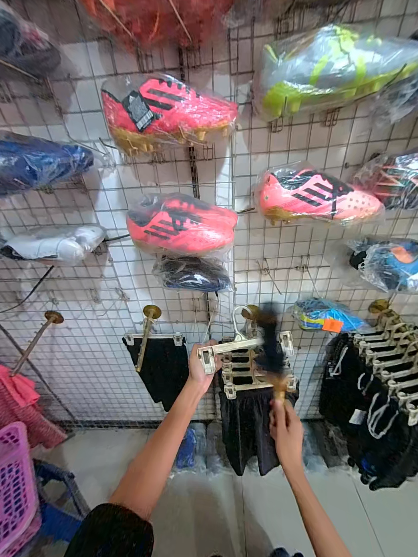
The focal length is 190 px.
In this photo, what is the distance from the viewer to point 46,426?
102.9cm

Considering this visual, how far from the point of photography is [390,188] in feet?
1.358

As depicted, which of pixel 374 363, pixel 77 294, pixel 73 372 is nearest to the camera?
pixel 374 363

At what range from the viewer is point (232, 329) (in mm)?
853

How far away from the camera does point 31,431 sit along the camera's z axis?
984 mm

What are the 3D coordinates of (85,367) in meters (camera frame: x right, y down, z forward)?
(-0.658, 0.472, 1.032)

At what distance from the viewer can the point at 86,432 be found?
1344mm

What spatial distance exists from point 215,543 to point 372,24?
1.880 m

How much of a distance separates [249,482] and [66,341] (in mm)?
1193

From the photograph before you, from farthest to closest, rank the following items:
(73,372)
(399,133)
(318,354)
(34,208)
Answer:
1. (73,372)
2. (318,354)
3. (34,208)
4. (399,133)

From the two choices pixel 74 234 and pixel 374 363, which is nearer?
pixel 74 234

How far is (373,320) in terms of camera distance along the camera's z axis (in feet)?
2.512

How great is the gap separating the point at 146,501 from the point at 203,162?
71.6 centimetres

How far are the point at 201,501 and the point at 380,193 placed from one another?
1535 mm

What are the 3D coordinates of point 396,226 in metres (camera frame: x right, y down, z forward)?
(0.581, -0.161, 0.602)

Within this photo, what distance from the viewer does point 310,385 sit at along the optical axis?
1051 mm

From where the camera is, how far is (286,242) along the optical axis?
642 millimetres

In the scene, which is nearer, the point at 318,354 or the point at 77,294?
the point at 77,294

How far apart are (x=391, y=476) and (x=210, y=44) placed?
54.29 inches

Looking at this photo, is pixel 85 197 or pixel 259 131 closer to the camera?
pixel 259 131

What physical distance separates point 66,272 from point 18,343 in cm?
52.4

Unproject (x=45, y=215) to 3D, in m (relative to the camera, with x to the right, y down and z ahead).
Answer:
(-0.520, -0.202, 0.618)

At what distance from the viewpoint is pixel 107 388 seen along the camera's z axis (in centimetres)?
111.3
